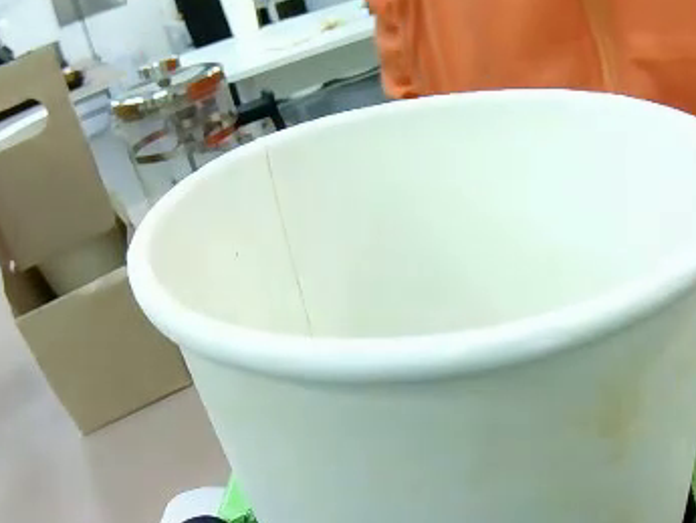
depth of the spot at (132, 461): 16 inches
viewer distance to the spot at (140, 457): 16 inches
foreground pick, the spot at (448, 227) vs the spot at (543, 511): the spot at (543, 511)
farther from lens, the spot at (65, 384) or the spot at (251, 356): the spot at (65, 384)
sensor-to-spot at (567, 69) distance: 11 inches
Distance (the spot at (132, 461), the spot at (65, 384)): 3 inches
